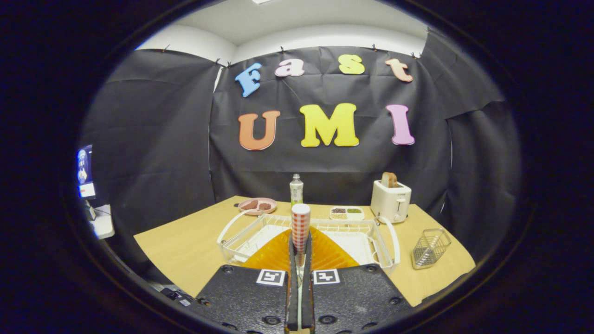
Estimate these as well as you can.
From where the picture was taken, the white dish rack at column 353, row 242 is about 0.393 meters away.
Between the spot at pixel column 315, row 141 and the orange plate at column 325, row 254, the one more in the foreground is the orange plate at column 325, row 254.
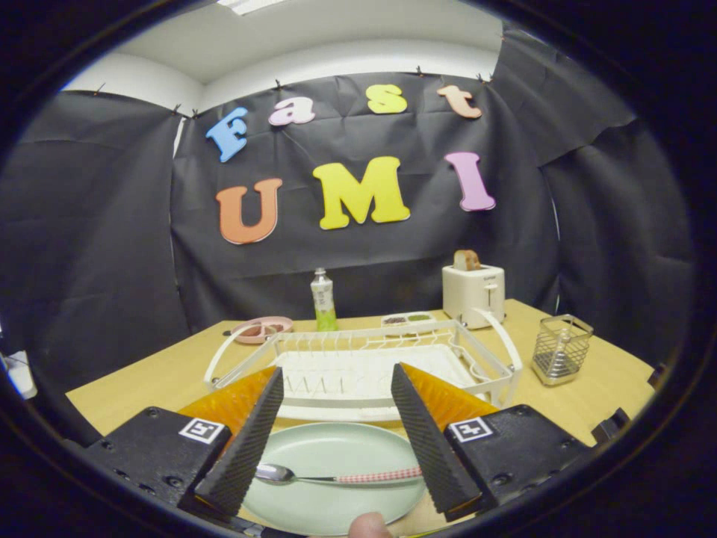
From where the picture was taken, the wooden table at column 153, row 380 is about 0.306 meters away.
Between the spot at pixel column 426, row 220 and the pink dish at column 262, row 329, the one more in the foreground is the pink dish at column 262, row 329.
